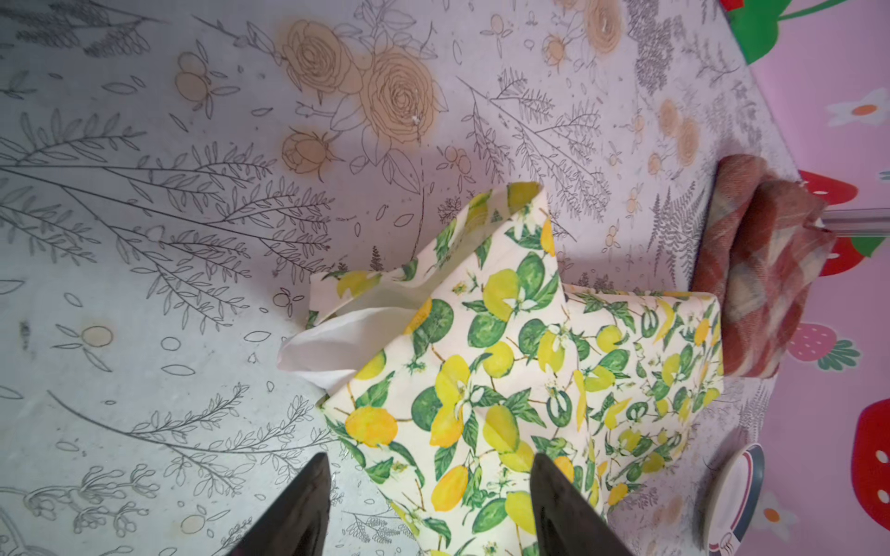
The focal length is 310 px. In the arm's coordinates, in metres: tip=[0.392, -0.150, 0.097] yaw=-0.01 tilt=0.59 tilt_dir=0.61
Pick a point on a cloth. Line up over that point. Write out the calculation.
Cloth: at (765, 251)
Going straight down, the gripper lands at: (385, 414)
Error right in the image ≈ 0.402 m
Error up in the image ≈ 0.059 m
Image right, in the arm's axes = (cos(yaw), sin(yaw)) = (cos(-0.01), sin(-0.01)) = (1.000, -0.010)
Image up, in the arm's axes = (-sin(yaw), cos(yaw)) = (0.010, 1.000)
Move = error right · image right + error up · image up = 0.402 · (1.000, -0.010) + 0.059 · (0.010, 1.000) = (0.403, 0.055) m
Goal = tip + move = (0.392, -0.150) + (0.403, 0.055) = (0.795, -0.095) m
Distance to move = √(0.403² + 0.055²) = 0.407 m
Already lined up (within 0.02 m)? 0.407 ≥ 0.02, so no
